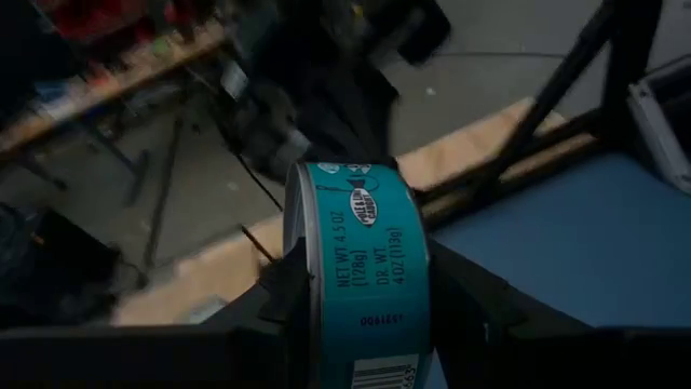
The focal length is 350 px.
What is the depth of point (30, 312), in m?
1.568
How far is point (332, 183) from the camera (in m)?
0.097
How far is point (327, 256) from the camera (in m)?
0.084
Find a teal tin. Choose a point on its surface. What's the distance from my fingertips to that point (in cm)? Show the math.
Where the fingertips would meet: at (380, 258), depth ≈ 11.0 cm
Teal tin: at (351, 211), depth ≈ 9.1 cm
Forward = object depth - fingertip depth = 9.1 - 11.0 = -1.9 cm
Right of the fingertips ≈ -0.9 cm
Down from the fingertips ≈ -1.6 cm
Straight-line distance = sqrt(forward^2 + right^2 + down^2) = sqrt((-1.9)^2 + (-0.9)^2 + (-1.6)^2) = 2.6 cm
